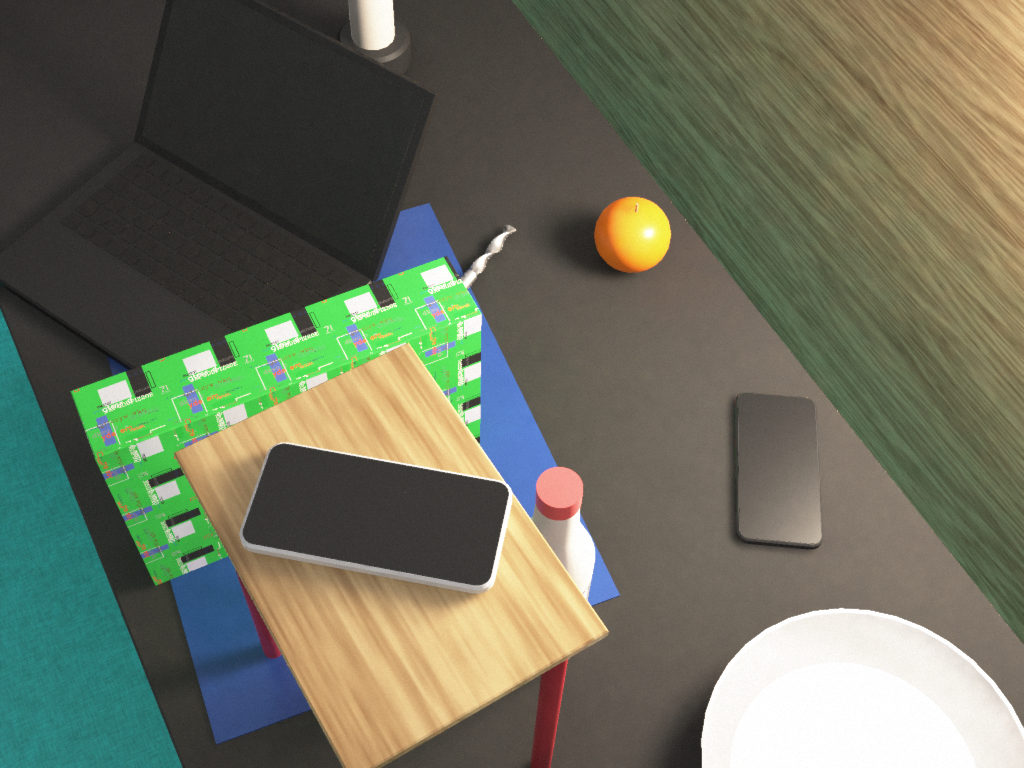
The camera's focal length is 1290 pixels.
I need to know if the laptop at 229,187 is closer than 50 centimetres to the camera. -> no
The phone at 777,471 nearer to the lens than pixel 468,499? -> no
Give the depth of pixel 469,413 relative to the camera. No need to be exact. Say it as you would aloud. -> one hundred four centimetres
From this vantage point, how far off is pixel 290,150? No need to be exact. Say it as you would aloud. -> one hundred nineteen centimetres
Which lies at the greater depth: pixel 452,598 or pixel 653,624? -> pixel 653,624
